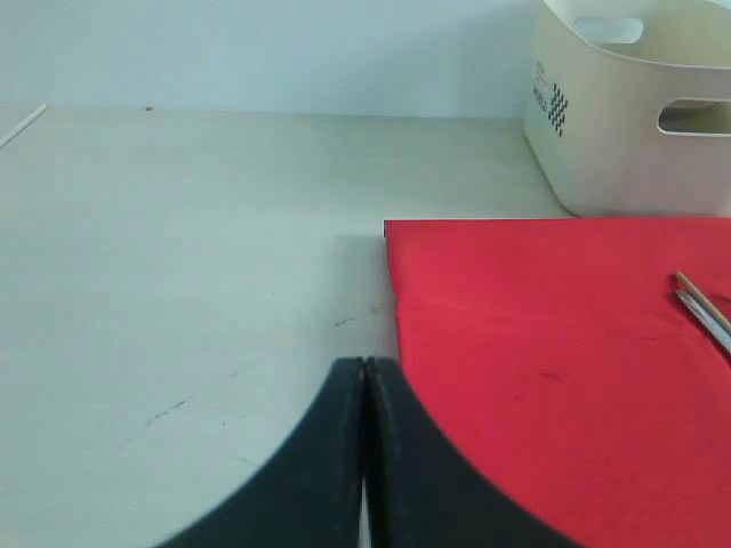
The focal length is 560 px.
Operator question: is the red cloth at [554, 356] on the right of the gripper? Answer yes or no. Yes
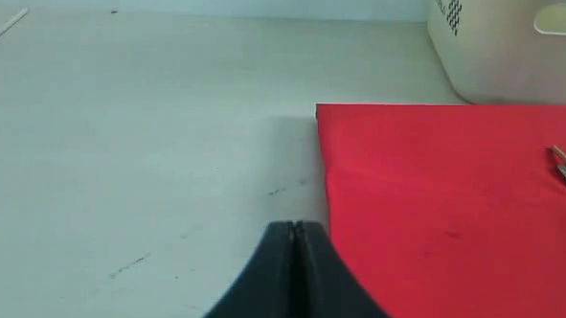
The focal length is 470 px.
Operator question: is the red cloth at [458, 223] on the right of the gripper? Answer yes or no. Yes
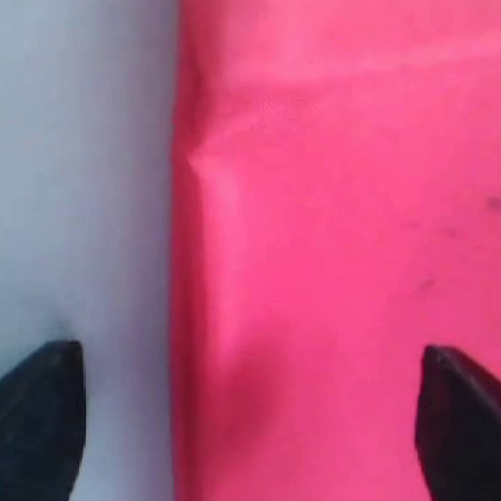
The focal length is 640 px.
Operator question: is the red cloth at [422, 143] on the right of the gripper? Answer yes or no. Yes
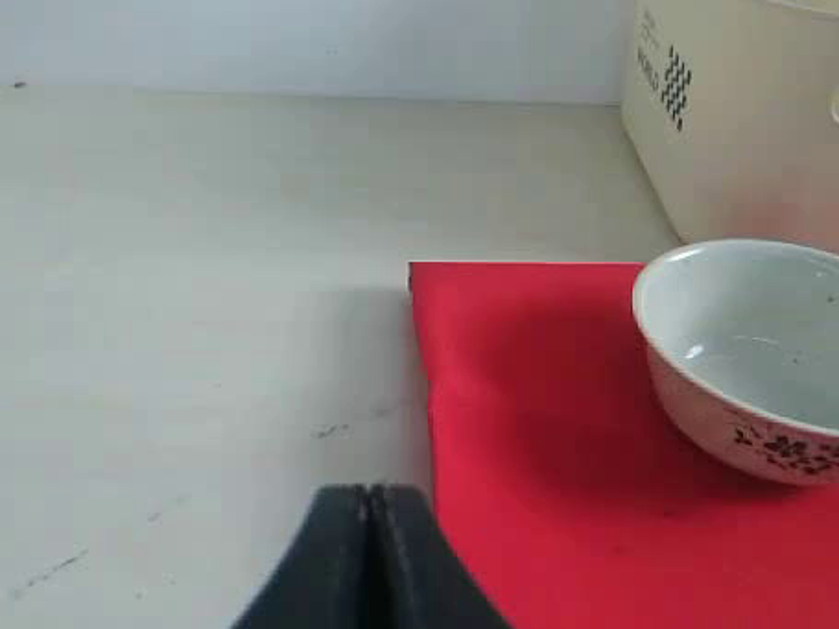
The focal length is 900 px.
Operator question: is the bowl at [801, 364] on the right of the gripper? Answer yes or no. Yes
